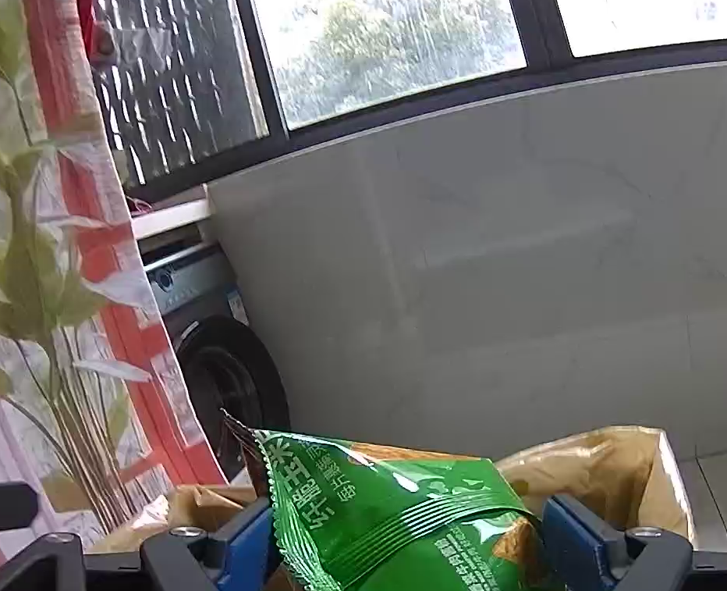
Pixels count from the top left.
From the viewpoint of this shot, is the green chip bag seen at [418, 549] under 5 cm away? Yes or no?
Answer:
No.
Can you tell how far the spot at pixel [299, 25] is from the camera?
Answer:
About 146.2 cm.
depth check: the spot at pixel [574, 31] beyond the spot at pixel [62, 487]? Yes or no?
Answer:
Yes.
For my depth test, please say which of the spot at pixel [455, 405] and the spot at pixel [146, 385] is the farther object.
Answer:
The spot at pixel [455, 405].
